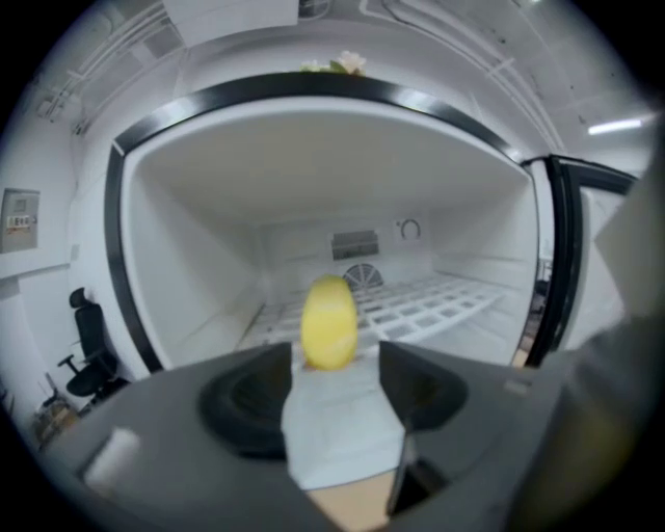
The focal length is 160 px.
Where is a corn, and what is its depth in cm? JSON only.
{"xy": [329, 321], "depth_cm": 11.4}
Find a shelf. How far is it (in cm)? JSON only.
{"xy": [447, 307], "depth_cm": 16.3}
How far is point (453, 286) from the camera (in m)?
0.22
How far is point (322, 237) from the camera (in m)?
0.27
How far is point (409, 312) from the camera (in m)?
0.17
